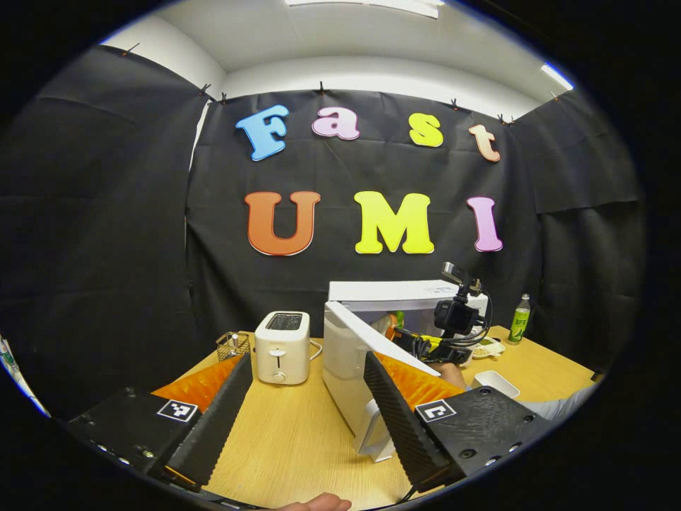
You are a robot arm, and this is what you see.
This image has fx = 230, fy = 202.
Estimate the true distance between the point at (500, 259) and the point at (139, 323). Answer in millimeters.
roughly 1621 millimeters
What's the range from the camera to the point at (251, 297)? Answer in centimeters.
roughly 89.4 centimeters
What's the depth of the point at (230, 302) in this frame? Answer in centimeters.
roughly 90.1 centimeters
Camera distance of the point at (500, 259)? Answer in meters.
roughly 0.917 meters
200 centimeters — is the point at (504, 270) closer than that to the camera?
yes
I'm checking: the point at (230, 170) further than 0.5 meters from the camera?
yes
